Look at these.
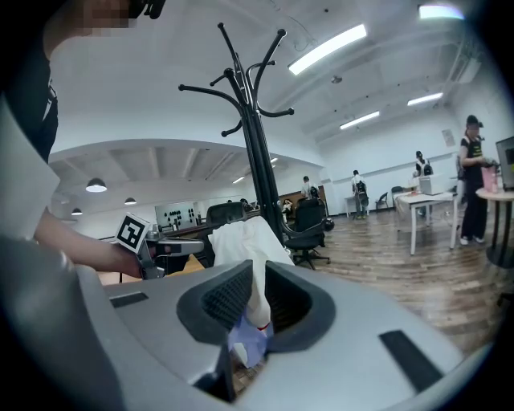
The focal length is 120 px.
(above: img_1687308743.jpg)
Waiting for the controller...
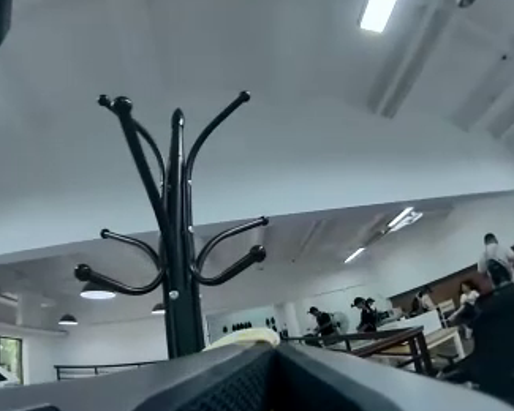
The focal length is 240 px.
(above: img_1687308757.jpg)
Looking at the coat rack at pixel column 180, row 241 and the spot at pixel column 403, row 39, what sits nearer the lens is the coat rack at pixel column 180, row 241.
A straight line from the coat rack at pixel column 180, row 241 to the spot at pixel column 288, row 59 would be two hundred fifty-nine centimetres long.
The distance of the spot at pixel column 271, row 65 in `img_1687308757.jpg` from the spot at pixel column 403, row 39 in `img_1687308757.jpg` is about one hundred forty-six centimetres.
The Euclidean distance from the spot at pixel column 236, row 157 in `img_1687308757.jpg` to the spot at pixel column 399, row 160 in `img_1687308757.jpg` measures one hundred seventy-nine centimetres.
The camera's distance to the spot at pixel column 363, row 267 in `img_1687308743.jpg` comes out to one hundred twenty-one centimetres.
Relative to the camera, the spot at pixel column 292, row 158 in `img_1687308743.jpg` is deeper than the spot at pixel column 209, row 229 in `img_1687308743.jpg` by two hundred five centimetres.
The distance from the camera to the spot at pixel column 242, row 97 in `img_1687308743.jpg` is twenty-seven centimetres.
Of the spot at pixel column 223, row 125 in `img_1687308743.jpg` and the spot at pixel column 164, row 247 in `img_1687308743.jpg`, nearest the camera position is the spot at pixel column 164, row 247 in `img_1687308743.jpg`.
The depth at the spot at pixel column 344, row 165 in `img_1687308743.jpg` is three hundred ninety centimetres.
